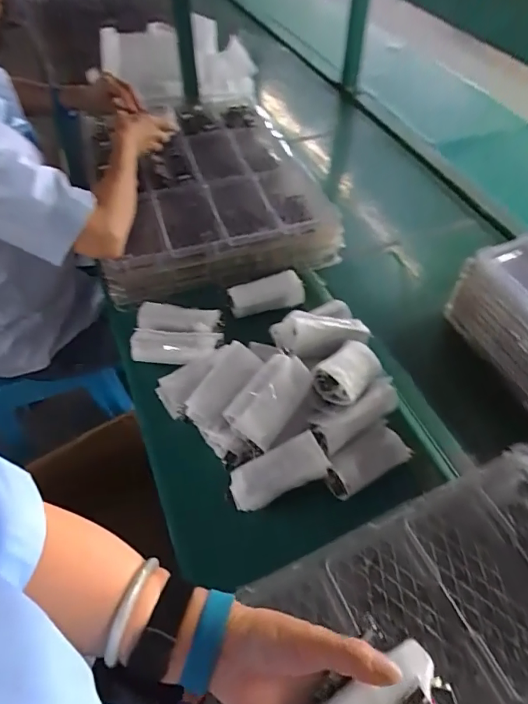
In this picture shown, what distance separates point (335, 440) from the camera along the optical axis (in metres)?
0.552

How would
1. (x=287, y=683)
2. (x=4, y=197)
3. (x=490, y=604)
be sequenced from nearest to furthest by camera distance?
(x=287, y=683) → (x=490, y=604) → (x=4, y=197)

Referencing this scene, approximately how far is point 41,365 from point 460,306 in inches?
31.89

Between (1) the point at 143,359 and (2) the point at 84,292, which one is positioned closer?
(1) the point at 143,359

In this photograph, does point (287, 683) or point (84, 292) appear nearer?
point (287, 683)

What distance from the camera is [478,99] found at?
1166mm

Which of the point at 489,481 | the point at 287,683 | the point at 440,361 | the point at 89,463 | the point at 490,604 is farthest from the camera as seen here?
the point at 89,463

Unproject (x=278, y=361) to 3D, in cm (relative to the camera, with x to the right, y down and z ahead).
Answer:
(1.8, 1.1, 55.7)

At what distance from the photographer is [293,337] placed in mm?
631

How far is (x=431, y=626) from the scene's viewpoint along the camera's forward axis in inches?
16.95

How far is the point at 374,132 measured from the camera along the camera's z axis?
128.4 centimetres

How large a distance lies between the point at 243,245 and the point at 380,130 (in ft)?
2.570

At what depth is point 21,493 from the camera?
1.035 ft

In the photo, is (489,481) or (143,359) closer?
(489,481)

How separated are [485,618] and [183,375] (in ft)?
1.433

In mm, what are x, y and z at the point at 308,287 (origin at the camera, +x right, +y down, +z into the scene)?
(73, -108, 752)

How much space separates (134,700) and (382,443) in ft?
1.172

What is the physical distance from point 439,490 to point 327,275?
48.2cm

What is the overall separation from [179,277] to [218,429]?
0.292 m

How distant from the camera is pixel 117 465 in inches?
40.13

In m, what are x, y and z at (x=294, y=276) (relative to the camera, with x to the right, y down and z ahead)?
(0.049, -0.124, 0.743)

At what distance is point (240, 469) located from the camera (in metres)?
0.529

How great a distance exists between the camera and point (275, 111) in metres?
1.316
